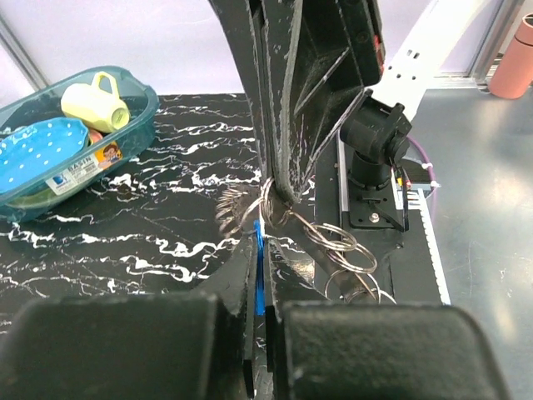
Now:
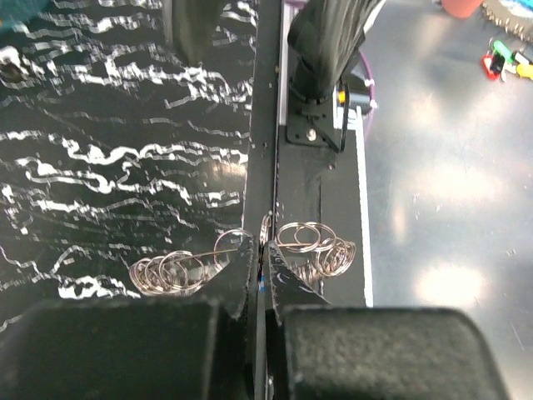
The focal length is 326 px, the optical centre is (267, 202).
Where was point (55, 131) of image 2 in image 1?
[151, 232]
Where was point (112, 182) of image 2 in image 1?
[193, 273]
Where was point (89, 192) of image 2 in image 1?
[174, 282]
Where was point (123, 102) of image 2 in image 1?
[204, 204]
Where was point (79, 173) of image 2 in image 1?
[167, 266]
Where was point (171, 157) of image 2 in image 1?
hidden
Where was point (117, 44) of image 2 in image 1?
[201, 162]
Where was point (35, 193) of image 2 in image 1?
[131, 284]
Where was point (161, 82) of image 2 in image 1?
[235, 185]
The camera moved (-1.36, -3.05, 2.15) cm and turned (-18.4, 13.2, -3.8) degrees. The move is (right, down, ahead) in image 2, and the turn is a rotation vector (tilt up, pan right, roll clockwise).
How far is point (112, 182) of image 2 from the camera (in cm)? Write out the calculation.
Match in image 1: (193, 273)
Lens distortion: small
Corrected for the turn = (193, 273) rotated by (18.4, -13.2, 3.8) degrees = (108, 160)
Shift in y = 160 - 182 = -22 px
Pixels from centre = 160 - 202 = -42 px
Depth = (focal length * move down - pixels from centre * move ahead) / shift = (326 * (-3.05) - (-42) * 2.15) / (-22) = (-994.3 - (-90.3)) / (-22) = -904 / (-22) = 41.1 cm
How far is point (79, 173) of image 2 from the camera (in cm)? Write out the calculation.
Match in image 1: (167, 266)
Lens distortion: small
Corrected for the turn = (167, 266) rotated by (18.4, -13.2, 3.8) degrees = (77, 151)
Shift in y = 151 - 173 = -22 px
Pixels from centre = 151 - 202 = -51 px
Depth = (focal length * move down - pixels from centre * move ahead) / shift = (326 * (-3.05) - (-51) * 2.15) / (-22) = (-994.3 - (-109.65)) / (-22) = -884.65 / (-22) = 40.2 cm
